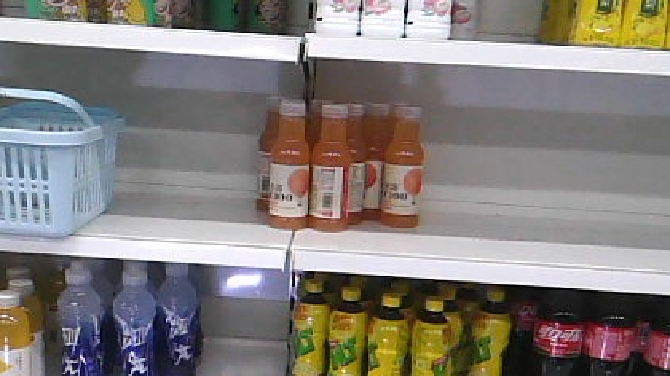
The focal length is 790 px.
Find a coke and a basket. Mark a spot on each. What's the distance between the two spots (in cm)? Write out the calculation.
Coke: pixel (557, 336), depth: about 129.8 cm
Basket: pixel (37, 158), depth: about 107.7 cm
Offset across the image: about 81.9 cm
Depth offset = 129.8 - 107.7 = 22.1 cm
Total distance = sqrt(offset across the image^2 + depth offset^2) = sqrt(81.9^2 + 22.1^2) = 84.8 cm
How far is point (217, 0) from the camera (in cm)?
131.0
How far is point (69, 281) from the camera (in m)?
1.254
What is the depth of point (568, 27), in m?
1.167
